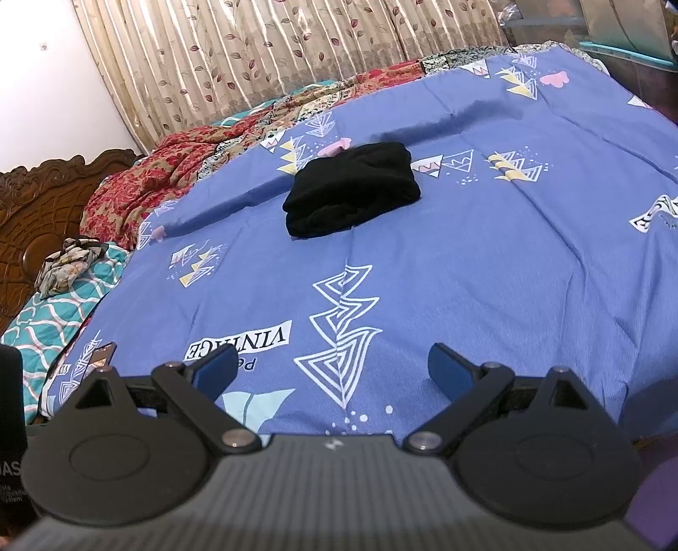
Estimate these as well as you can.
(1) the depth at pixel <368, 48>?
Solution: It's roughly 1141 mm from the lens.
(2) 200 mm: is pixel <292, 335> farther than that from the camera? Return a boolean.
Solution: True
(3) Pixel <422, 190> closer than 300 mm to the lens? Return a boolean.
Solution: False
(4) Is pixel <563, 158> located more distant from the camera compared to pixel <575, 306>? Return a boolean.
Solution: True
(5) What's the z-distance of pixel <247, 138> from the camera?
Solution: Estimated at 922 mm.
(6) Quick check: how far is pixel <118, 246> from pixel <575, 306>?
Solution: 1124 mm
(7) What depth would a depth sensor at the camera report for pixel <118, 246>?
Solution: Pixel <118, 246> sits about 861 mm away.
